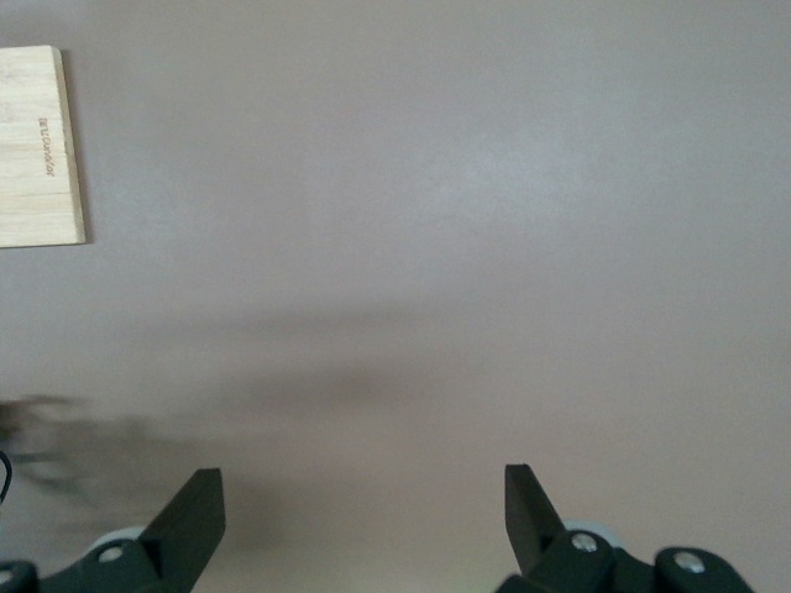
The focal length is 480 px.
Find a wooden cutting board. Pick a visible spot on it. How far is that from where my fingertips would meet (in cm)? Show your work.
Where the fingertips would meet: pixel (367, 472), depth: about 16.4 cm
Wooden cutting board: pixel (40, 188), depth: about 59.8 cm
Forward = object depth - fingertip depth = 59.8 - 16.4 = 43.4 cm
Right of the fingertips: about -44.2 cm
Down from the fingertips: about -19.9 cm
Distance = sqrt(forward^2 + right^2 + down^2) = sqrt(43.4^2 + (-44.2)^2 + (-19.9)^2) = 65.1 cm
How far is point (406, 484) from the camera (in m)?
0.64
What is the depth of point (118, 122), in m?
0.60
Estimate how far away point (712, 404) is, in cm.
59.8
